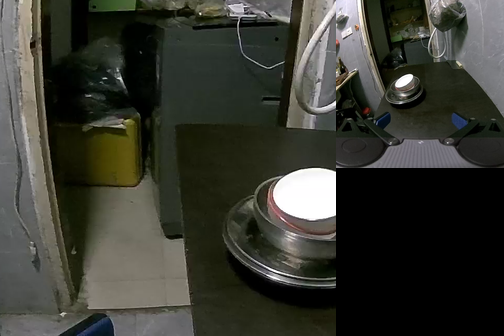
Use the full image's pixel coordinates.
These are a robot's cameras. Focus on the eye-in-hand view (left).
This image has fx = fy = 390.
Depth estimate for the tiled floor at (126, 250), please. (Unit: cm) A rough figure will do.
162 centimetres
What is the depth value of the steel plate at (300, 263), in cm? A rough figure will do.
35 centimetres
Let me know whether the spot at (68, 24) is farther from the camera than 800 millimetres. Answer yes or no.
yes
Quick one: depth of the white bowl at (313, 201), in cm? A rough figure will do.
37 centimetres
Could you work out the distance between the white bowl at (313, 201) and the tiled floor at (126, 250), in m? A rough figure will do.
1.33 metres
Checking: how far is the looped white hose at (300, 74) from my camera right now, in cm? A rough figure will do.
84 centimetres
